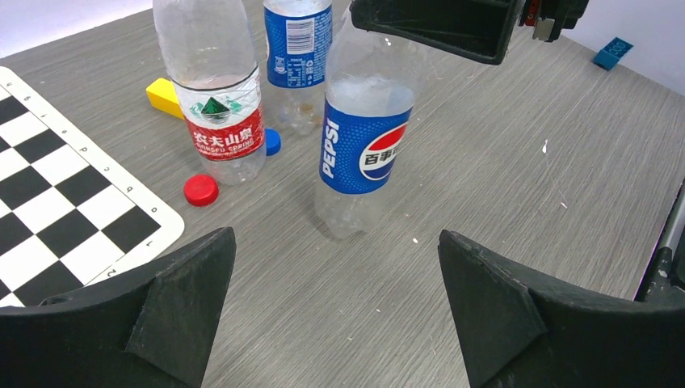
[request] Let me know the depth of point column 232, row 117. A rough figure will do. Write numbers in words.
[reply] Two hundred seventy-eight millimetres
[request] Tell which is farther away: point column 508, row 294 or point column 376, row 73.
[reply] Point column 376, row 73
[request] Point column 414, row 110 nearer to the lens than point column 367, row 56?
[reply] No
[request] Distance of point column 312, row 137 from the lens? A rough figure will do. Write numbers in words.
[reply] Four hundred six millimetres
